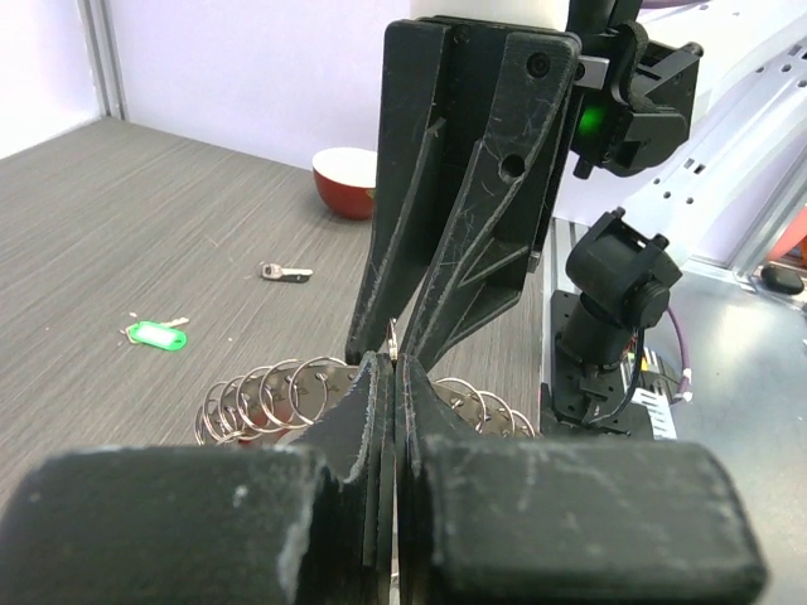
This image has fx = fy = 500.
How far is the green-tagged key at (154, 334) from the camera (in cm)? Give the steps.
Actual size ≈ 5.0 cm
Opposite edges: (132, 328), (185, 343)
Size in the image = √((185 - 132)² + (343 - 328)²) = 55 px
Distance from the camera = focal length × actual size / size in the image = 500 × 5.0 / 55 = 45.5 cm
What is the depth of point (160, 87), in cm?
77.1
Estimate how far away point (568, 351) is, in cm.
49.5
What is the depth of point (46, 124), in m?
0.704
